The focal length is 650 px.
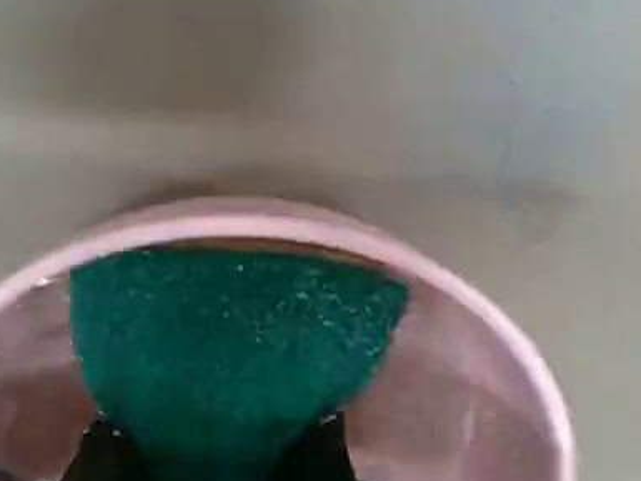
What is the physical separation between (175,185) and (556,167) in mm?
94

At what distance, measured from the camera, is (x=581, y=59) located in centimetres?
15.4

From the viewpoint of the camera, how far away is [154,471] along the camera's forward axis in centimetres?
12.3

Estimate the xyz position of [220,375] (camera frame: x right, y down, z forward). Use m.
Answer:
(-0.019, 0.026, 0.123)

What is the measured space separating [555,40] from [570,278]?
2.50 inches

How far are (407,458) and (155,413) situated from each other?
0.075 m

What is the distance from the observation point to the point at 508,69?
0.153 metres

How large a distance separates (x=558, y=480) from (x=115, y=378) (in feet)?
0.319

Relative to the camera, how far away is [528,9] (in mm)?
148

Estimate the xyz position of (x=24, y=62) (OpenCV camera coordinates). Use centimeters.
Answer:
(-6.6, -4.0, 13.7)

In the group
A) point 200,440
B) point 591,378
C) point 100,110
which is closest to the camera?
point 200,440

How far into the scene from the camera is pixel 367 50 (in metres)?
0.147

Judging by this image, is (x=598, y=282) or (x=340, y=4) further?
(x=598, y=282)

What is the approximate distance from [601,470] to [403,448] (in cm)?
7.9

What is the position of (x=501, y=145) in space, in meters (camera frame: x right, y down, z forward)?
(0.044, -0.023, 0.160)

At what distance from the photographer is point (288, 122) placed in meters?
0.151

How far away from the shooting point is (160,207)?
0.140m

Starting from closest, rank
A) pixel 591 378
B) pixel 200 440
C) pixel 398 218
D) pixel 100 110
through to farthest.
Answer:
pixel 200 440, pixel 100 110, pixel 398 218, pixel 591 378

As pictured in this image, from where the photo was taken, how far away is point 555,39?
15.1 centimetres

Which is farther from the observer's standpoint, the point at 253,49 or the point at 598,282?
the point at 598,282

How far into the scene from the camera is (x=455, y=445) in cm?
16.5

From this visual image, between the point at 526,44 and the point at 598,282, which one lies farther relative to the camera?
the point at 598,282

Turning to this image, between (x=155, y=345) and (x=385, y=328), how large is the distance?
0.148ft
